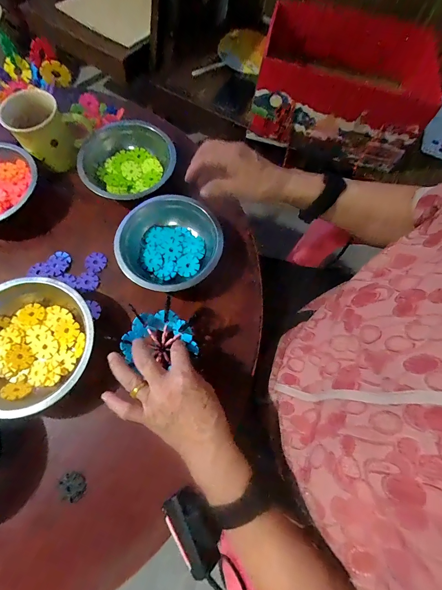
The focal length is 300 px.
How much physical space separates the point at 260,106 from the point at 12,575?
867 mm

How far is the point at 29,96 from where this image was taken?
419 millimetres

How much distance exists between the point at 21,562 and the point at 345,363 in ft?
1.313

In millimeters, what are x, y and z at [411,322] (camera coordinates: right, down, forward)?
(140, 21, 220)

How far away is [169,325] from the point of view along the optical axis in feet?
1.245

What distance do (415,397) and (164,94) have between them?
3.126 feet

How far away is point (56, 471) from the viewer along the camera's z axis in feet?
1.158

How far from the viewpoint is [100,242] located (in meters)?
0.466

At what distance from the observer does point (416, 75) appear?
0.614 metres

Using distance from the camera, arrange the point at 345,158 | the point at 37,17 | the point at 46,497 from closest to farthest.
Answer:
the point at 46,497 < the point at 345,158 < the point at 37,17

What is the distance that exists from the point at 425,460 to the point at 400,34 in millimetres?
598

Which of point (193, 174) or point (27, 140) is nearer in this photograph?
point (193, 174)

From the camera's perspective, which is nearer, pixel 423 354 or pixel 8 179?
pixel 423 354

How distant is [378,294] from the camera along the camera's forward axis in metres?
0.263

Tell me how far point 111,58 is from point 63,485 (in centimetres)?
104.2

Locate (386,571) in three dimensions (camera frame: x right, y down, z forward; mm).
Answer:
(104, 173, 188)

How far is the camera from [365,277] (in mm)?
298

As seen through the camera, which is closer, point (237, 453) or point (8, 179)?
point (237, 453)

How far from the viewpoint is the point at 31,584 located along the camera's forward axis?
0.313 metres

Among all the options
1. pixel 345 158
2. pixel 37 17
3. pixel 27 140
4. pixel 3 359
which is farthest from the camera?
pixel 37 17

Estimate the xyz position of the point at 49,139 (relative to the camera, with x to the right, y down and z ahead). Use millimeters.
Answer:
(-253, -229, 441)

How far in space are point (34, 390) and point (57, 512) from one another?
14.0 centimetres

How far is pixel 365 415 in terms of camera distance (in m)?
0.225
